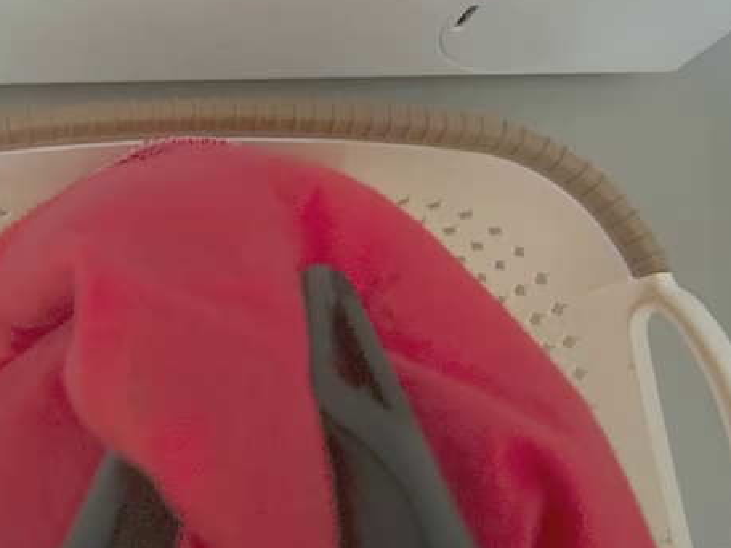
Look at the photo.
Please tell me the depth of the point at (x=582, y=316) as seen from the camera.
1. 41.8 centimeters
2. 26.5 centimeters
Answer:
2. 26.5 centimeters
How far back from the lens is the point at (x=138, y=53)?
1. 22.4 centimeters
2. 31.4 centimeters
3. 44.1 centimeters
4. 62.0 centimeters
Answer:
2. 31.4 centimeters
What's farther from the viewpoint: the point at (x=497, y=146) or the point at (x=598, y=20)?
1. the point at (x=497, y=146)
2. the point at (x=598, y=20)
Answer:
2. the point at (x=598, y=20)
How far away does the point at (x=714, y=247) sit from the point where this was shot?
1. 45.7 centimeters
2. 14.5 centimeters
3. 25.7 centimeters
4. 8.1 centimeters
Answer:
1. 45.7 centimeters
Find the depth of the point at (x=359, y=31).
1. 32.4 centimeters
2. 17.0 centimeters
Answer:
1. 32.4 centimeters
